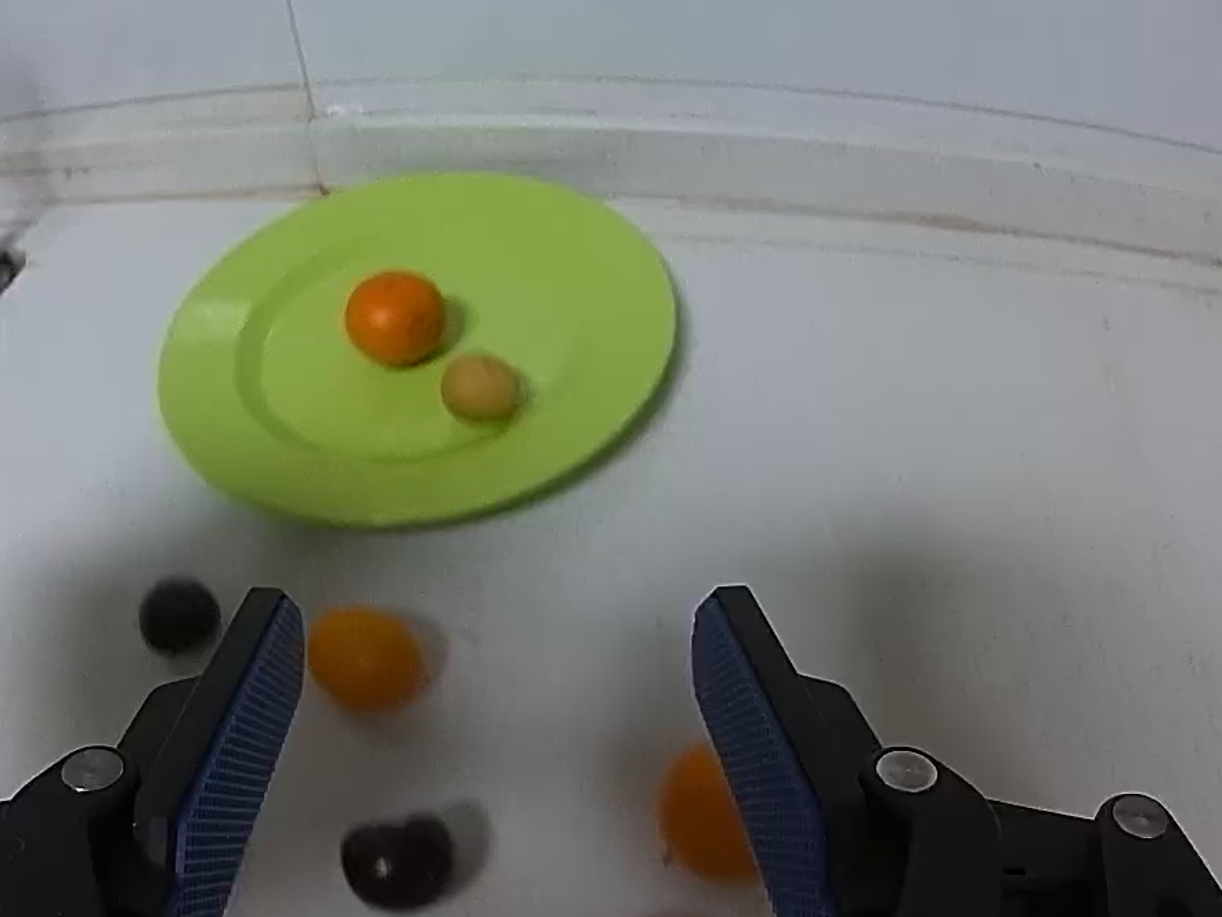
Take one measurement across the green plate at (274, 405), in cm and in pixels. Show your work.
Actual size ≈ 21.8 cm
Edges: (160, 373), (674, 324)
Size in the image = sqrt((674 - 160)^2 + (373 - 324)^2) = 516 px
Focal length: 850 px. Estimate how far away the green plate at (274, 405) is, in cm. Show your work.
Depth = focal length * actual size / size in the image = 850 * 21.8 / 516 = 35.9 cm
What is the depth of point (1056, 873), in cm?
6.0
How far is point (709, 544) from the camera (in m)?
0.284
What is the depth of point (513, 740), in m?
0.239
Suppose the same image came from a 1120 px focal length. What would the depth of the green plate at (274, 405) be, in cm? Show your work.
Depth = focal length * actual size / size in the image = 1120 * 21.8 / 516 = 47.3 cm
